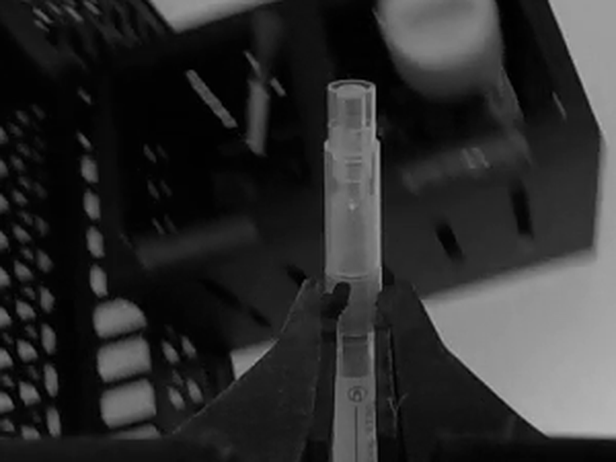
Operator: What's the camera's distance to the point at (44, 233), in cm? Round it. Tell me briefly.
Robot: The scene depth at the point at (44, 233) is 47 centimeters.
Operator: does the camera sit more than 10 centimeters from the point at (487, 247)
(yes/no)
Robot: Yes
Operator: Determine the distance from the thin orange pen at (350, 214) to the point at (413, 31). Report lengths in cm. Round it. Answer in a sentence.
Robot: Taking depth into account, the thin orange pen at (350, 214) and the point at (413, 31) are 16 centimeters apart.
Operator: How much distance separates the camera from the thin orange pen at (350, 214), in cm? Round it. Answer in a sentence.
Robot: The thin orange pen at (350, 214) sits 14 centimeters from the camera.
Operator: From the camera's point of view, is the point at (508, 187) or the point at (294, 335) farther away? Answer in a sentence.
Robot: Checking the point at (294, 335) against the point at (508, 187), the farther from the camera turns out to be the point at (508, 187).
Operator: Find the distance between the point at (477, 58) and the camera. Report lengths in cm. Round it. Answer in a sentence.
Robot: The point at (477, 58) appears at a camera distance of 28 centimeters.
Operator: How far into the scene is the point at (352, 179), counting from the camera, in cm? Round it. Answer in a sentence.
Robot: The estimated depth of the point at (352, 179) from the camera is 14 centimeters.
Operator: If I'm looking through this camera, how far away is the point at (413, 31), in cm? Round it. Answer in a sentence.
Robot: The point at (413, 31) appears at a camera distance of 28 centimeters.
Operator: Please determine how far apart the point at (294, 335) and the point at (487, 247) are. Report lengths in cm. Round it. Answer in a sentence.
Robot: The distance from the point at (294, 335) to the point at (487, 247) is 24 centimeters.
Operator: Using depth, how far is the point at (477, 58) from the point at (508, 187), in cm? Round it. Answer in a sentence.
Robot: A string stretched from the point at (477, 58) to the point at (508, 187) would measure 5 centimeters.
